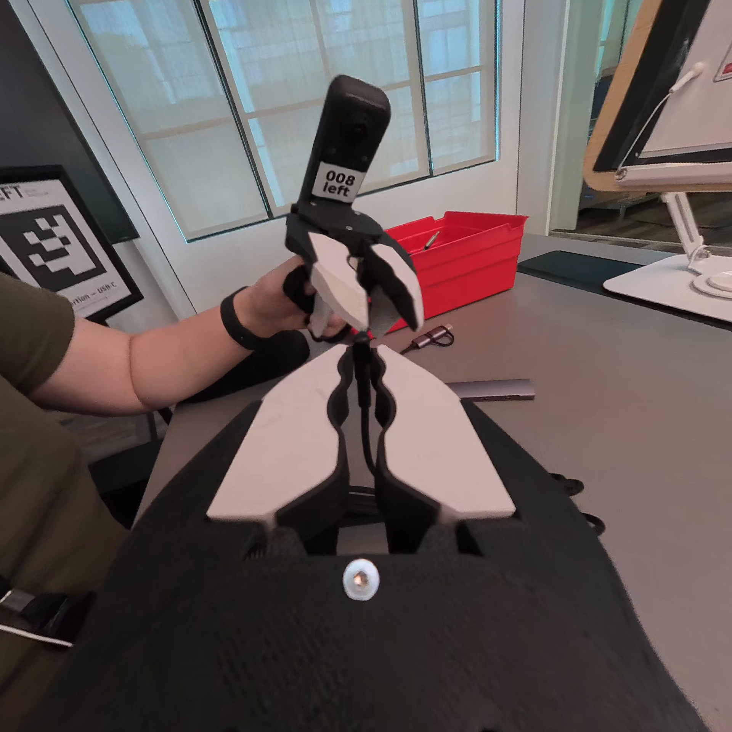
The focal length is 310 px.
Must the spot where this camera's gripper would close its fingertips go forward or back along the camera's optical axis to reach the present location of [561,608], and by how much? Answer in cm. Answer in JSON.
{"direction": "back", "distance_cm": 9.8}

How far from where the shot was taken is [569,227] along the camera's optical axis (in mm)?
3144

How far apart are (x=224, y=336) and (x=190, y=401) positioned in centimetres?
12.2

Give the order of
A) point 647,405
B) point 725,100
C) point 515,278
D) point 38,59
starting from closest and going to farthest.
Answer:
point 647,405 → point 725,100 → point 515,278 → point 38,59

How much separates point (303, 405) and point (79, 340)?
0.370 m

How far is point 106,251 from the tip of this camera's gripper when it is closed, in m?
0.920

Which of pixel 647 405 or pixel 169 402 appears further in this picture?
pixel 169 402

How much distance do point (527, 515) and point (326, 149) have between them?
258mm

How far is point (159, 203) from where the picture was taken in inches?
90.98

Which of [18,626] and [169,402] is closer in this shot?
[18,626]

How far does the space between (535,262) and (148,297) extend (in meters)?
2.668

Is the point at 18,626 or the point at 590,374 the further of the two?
the point at 590,374

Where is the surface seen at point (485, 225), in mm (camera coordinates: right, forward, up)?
(196, 503, 230)

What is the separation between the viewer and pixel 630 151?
0.332 m

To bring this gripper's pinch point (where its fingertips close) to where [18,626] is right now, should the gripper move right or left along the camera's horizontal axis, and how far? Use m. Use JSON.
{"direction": "left", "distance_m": 0.204}

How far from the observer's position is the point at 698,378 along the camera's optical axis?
26.0cm

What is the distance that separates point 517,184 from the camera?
3.140m

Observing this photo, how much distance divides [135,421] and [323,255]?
2114mm

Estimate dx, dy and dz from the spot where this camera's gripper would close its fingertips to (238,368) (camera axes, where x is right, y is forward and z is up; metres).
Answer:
(-0.172, 0.273, -0.011)

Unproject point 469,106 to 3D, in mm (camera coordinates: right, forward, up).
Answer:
(938, 2772, 2342)

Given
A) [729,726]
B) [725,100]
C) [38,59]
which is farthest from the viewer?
[38,59]

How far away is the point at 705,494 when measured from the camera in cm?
18.6

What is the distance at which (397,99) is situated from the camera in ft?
8.468

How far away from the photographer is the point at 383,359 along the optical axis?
0.381 ft

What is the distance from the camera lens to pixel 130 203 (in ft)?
7.252

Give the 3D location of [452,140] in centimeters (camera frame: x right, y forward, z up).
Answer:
(80.5, 285.0, 209.3)

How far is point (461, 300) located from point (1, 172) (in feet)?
2.859
